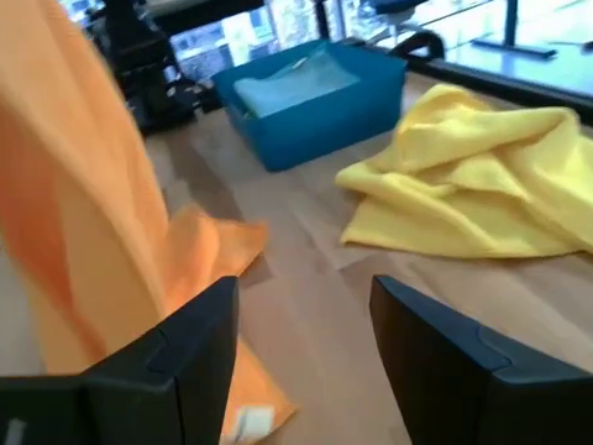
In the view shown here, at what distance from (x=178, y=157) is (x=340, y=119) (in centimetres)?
23.8

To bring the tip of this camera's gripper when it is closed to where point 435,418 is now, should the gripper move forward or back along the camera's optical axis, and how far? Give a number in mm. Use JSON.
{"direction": "back", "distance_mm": 35}

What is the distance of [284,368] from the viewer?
239 mm

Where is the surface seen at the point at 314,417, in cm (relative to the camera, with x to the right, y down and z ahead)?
(0.9, 10.3, 21.1)

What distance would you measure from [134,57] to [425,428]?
0.633 meters

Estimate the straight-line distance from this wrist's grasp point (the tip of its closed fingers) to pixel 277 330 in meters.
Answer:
0.164

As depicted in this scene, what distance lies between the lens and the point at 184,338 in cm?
6.8

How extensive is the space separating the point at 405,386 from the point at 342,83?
51.0cm

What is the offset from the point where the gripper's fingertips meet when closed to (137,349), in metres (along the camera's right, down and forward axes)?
(-0.029, 0.002, -0.046)

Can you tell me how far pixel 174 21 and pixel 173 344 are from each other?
3.478ft

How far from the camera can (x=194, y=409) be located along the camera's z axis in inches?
2.50

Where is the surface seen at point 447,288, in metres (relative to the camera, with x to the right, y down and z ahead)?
(0.097, 0.043, 0.264)

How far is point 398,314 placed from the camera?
89 millimetres

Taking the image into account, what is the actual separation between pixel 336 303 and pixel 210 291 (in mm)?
192

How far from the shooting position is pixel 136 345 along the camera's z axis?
0.213 ft

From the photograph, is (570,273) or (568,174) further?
(568,174)

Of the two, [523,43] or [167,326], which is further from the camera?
[523,43]

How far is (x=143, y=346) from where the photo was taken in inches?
2.53

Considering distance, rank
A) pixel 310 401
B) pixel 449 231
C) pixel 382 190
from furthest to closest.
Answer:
pixel 382 190
pixel 449 231
pixel 310 401

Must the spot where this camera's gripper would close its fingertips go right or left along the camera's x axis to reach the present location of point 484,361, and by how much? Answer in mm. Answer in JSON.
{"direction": "right", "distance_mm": 26}

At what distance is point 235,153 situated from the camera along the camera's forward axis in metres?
0.509

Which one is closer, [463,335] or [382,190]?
[463,335]

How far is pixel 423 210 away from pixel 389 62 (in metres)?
0.235

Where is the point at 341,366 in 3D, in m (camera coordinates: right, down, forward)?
(0.026, 0.083, 0.232)

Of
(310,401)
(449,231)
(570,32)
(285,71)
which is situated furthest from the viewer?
(570,32)

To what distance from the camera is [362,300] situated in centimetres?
26.9

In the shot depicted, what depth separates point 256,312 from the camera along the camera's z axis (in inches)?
11.06
